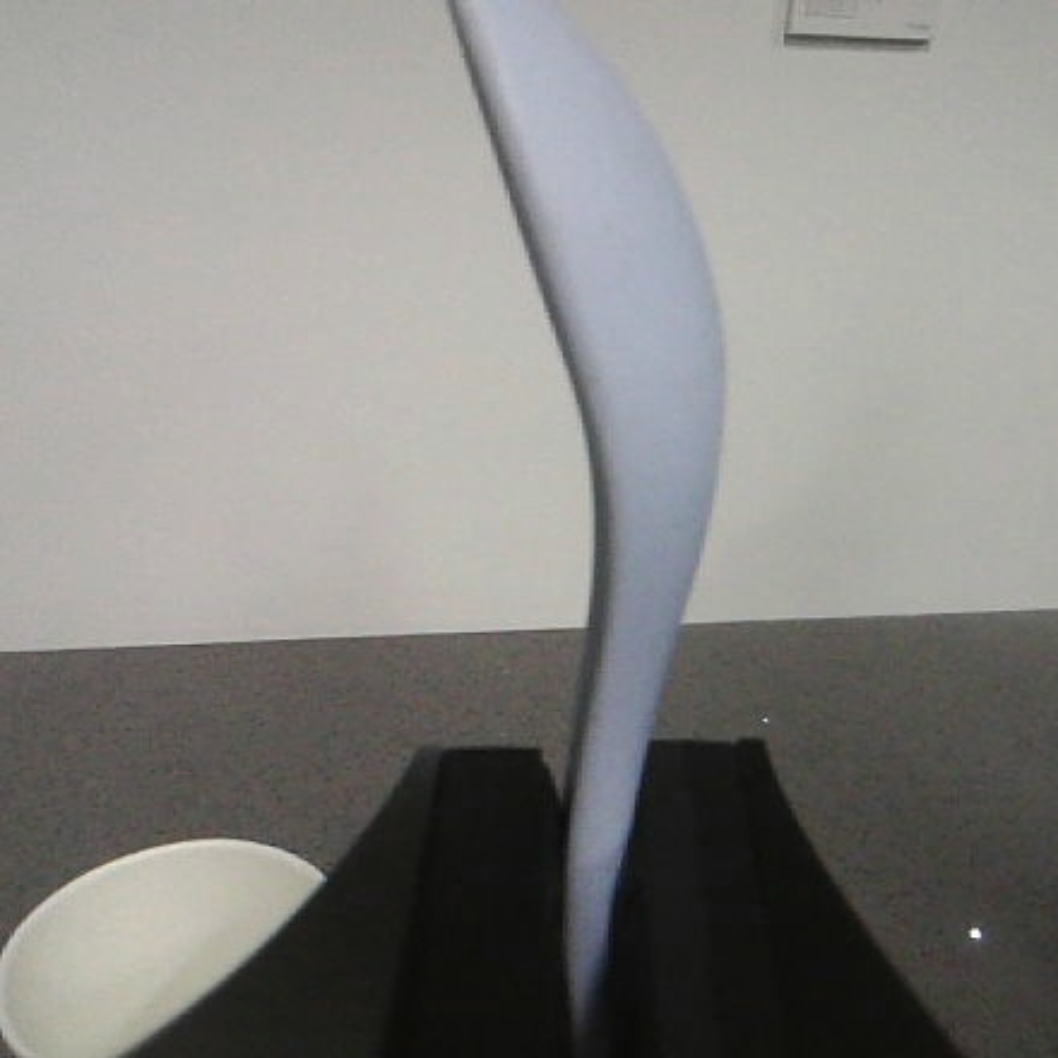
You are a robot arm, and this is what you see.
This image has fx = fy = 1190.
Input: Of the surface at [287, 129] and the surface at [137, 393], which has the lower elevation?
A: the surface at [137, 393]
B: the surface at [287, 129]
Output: A
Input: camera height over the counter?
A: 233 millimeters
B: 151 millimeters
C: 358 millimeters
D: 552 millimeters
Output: C
